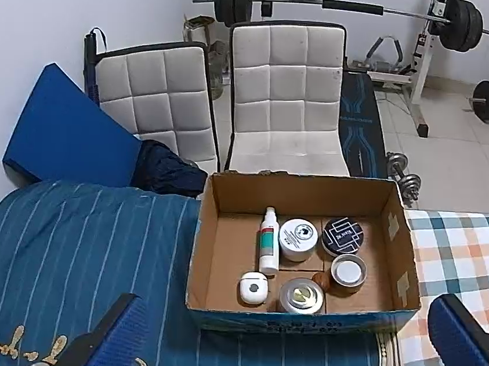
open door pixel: No open door in view.
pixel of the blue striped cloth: (81, 263)
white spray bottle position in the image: (268, 240)
